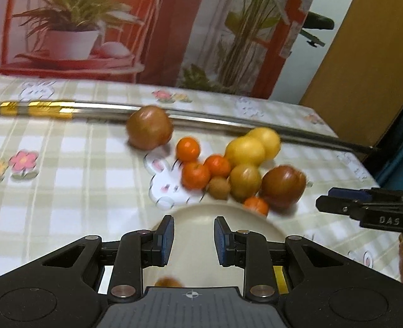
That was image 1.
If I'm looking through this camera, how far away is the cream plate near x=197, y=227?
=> 0.260 m.
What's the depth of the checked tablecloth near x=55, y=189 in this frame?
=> 0.241 m.
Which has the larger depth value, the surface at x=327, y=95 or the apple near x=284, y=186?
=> The surface at x=327, y=95.
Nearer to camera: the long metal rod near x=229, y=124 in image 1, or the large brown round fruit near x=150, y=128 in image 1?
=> The large brown round fruit.
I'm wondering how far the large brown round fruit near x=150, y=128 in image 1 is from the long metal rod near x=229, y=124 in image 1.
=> 0.167 m.
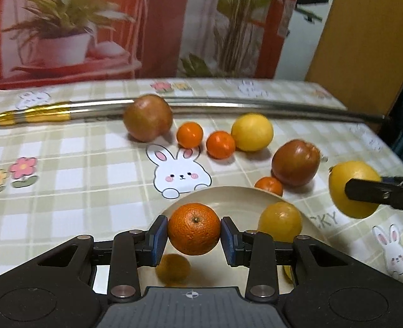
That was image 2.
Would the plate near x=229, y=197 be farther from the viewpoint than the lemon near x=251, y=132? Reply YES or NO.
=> NO.
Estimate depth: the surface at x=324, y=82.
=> 0.666 m.
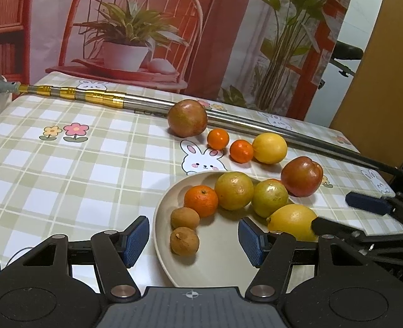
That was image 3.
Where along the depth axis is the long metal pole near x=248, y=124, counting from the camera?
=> 0.462 m.
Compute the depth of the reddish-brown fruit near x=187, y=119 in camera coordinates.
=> 0.367 m.
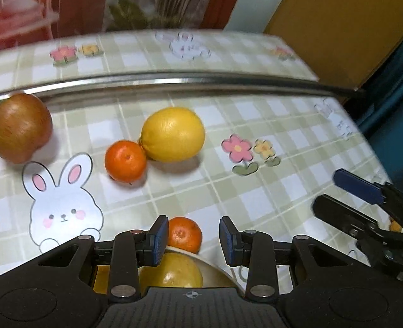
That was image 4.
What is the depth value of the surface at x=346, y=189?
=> 0.206 m.
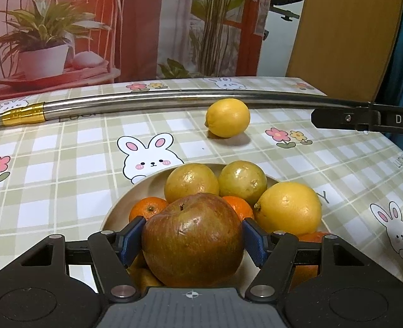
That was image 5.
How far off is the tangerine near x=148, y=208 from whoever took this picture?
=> 0.176 m.
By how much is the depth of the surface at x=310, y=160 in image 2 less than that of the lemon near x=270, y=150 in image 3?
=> 0.096 m.
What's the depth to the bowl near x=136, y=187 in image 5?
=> 0.200 m.
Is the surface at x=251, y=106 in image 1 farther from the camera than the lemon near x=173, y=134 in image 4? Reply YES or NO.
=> YES.
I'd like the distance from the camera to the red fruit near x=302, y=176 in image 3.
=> 0.330 m.
